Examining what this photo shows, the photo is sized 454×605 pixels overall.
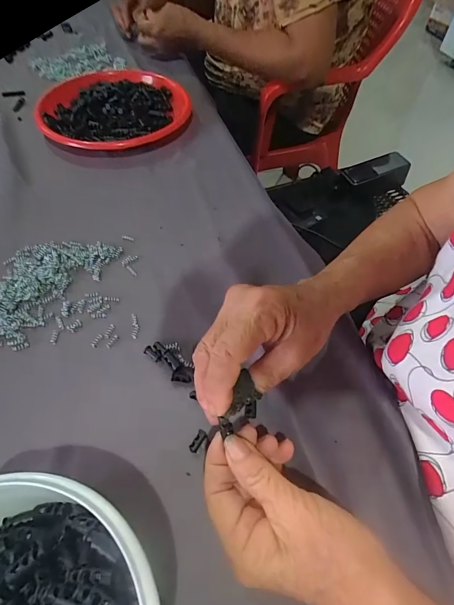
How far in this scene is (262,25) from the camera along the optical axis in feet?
1.951

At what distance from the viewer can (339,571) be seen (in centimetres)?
17.4

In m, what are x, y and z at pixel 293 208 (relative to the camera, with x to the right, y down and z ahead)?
(0.121, -0.171, 0.617)

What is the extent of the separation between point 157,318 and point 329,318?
16.8 centimetres

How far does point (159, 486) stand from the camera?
0.252 metres

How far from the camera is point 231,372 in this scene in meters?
0.203

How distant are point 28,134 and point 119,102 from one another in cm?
14.2

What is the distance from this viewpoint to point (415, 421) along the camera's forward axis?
250mm

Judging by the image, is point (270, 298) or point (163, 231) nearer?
point (270, 298)

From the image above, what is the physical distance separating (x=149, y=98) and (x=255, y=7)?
0.842 ft

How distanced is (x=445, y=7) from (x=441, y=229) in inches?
87.77

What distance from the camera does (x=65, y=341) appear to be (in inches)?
12.43

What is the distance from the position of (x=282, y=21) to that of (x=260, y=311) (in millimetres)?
589

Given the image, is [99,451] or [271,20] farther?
[271,20]

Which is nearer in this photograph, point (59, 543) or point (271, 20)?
point (59, 543)

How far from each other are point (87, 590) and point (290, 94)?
74.3 cm

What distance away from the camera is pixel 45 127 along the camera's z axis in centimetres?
47.0

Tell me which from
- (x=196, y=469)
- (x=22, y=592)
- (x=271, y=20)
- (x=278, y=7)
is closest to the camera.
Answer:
(x=22, y=592)

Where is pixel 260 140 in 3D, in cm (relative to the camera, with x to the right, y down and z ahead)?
(7.3, -35.7, 74.9)

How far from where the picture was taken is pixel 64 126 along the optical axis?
493 mm

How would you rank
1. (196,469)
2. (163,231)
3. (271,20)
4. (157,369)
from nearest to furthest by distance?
1. (196,469)
2. (157,369)
3. (163,231)
4. (271,20)

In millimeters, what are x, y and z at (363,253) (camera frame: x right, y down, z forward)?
(114, -41, 285)

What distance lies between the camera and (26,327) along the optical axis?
0.321m
